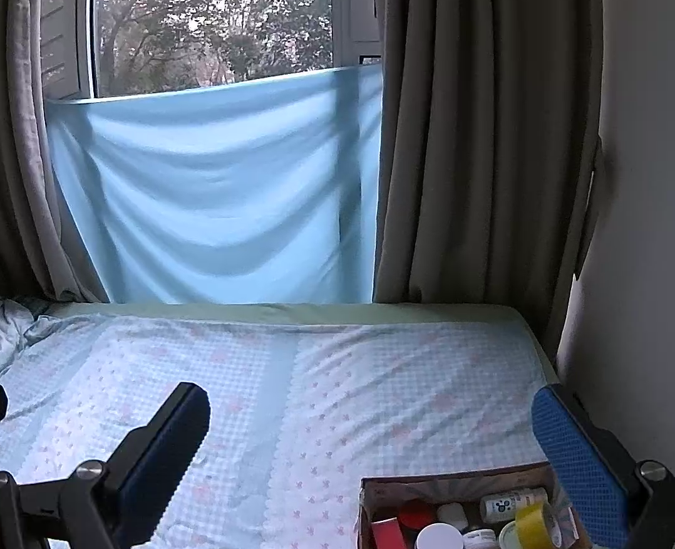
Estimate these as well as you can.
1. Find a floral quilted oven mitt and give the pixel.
The camera can't see the floral quilted oven mitt from here.
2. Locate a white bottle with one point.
(511, 502)
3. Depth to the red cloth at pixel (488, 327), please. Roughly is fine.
I can't tell, because I don't see any red cloth.
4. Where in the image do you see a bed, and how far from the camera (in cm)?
(305, 415), 72 centimeters
